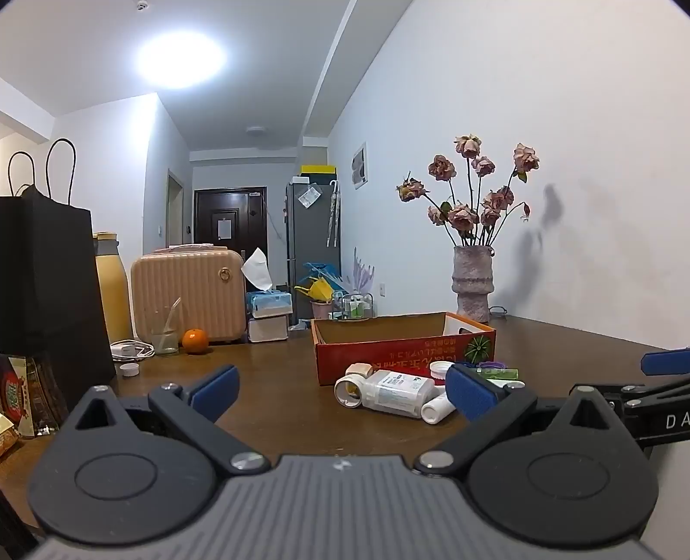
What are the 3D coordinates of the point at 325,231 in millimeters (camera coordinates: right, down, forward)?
(-210, -522, 3430)

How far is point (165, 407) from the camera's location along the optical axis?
7.5cm

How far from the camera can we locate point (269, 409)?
41.6 cm

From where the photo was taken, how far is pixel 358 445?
327 millimetres

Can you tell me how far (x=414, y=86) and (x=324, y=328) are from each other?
5.215 ft

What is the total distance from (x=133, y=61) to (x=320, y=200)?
7.914 ft

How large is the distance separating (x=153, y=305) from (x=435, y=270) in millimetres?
1292

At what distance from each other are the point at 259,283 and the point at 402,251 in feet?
4.347

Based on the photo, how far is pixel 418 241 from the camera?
175.4cm

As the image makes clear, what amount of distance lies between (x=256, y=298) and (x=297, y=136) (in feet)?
13.206

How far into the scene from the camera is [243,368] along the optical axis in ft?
1.956

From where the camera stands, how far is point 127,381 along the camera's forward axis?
479 millimetres

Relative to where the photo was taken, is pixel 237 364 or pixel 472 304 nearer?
pixel 237 364

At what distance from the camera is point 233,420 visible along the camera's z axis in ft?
1.255

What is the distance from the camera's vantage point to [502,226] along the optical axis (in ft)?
3.526

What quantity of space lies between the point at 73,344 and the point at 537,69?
1363mm

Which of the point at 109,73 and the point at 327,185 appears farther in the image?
the point at 327,185

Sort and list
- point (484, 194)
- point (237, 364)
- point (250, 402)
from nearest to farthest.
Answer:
point (250, 402)
point (237, 364)
point (484, 194)

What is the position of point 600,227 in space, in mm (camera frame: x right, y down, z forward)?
(682, -146, 659)

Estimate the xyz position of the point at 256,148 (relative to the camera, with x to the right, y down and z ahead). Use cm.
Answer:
(-134.8, -202.6, 456.1)

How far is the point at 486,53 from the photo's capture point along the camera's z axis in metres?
0.971

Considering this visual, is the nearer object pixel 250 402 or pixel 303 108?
pixel 250 402

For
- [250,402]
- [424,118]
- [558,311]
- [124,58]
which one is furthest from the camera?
[124,58]
